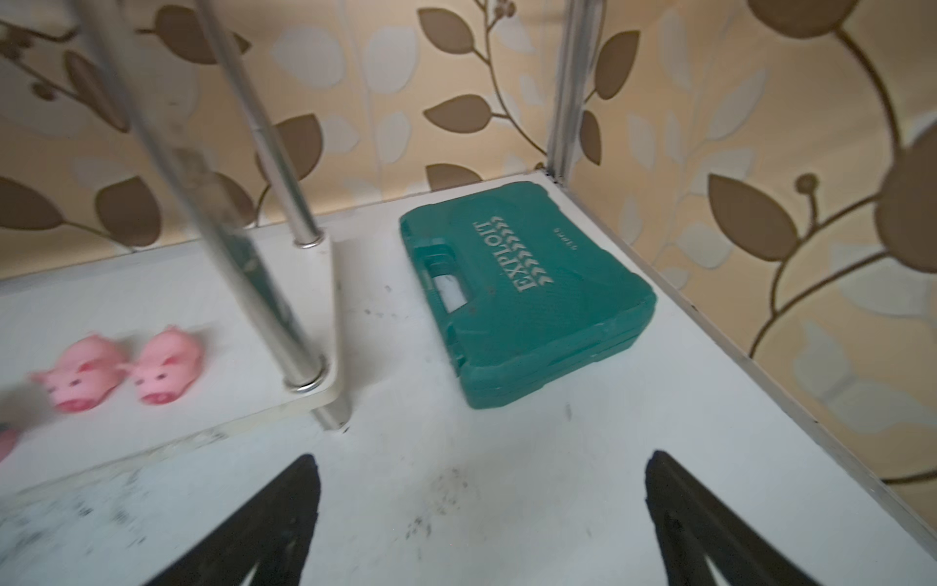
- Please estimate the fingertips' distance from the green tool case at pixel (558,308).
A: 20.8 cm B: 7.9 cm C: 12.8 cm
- A
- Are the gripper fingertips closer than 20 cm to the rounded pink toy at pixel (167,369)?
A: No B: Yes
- A
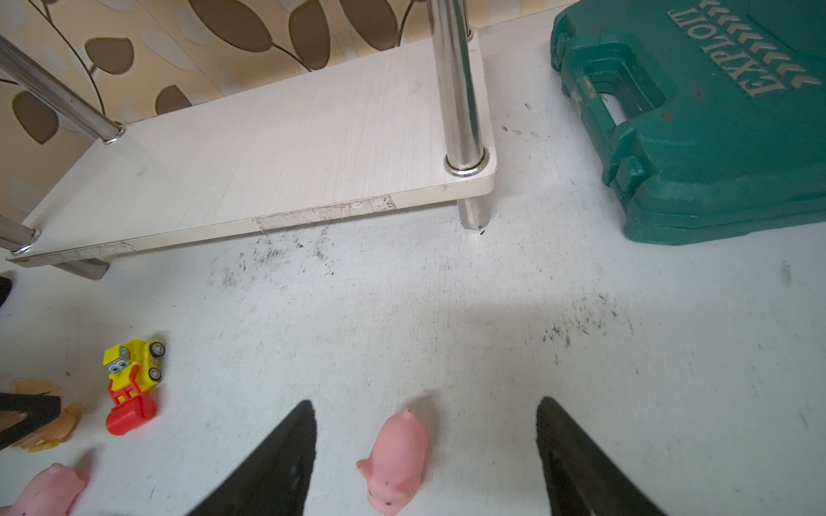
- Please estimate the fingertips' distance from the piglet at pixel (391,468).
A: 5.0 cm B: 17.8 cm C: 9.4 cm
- C
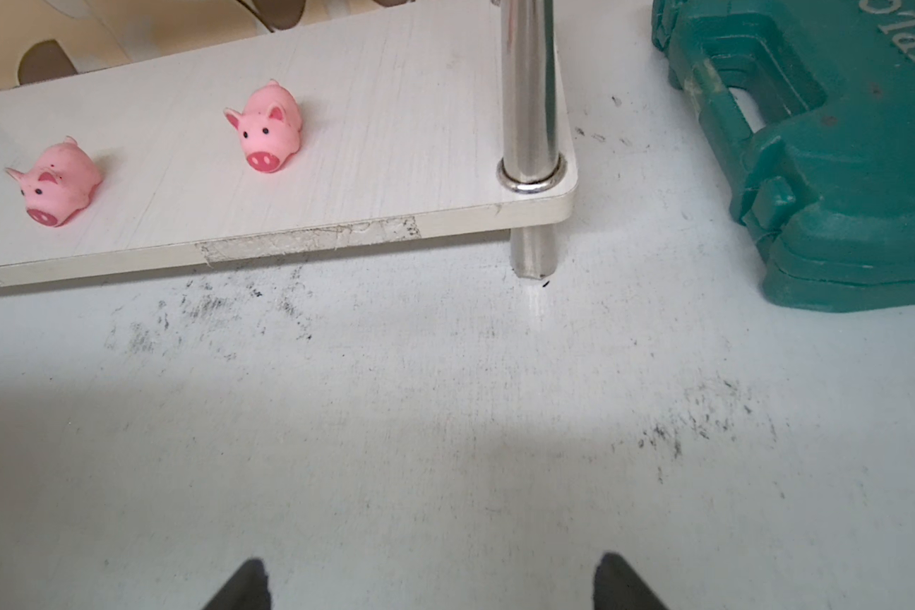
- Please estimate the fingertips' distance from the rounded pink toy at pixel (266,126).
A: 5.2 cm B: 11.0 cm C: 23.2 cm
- C
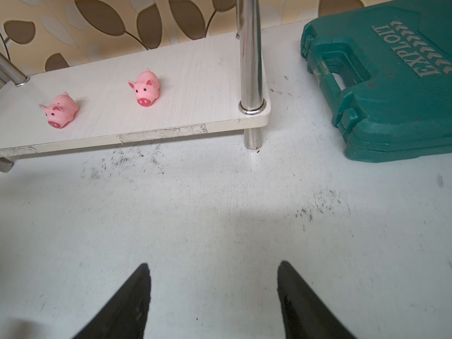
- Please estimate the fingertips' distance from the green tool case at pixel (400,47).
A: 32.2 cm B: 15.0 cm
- A
